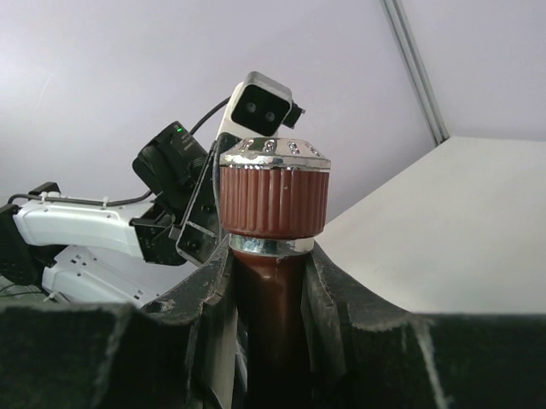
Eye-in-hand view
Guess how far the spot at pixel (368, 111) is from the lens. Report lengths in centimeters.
around 86.7 centimeters
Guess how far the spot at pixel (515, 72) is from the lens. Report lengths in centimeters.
around 64.4 centimeters
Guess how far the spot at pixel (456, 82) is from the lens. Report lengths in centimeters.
around 78.3 centimeters
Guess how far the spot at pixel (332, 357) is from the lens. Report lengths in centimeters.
around 6.3 centimeters
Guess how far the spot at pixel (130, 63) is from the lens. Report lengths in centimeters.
around 67.7 centimeters
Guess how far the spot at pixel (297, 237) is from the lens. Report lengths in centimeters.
around 10.8 centimeters
